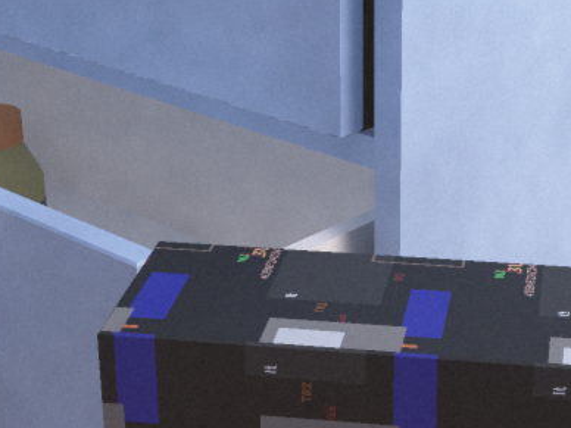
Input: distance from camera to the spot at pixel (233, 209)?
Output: About 79.7cm.
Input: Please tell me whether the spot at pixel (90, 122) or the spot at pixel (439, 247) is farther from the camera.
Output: I'd go with the spot at pixel (90, 122).
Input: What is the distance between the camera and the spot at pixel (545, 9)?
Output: It's roughly 60.2cm from the lens.
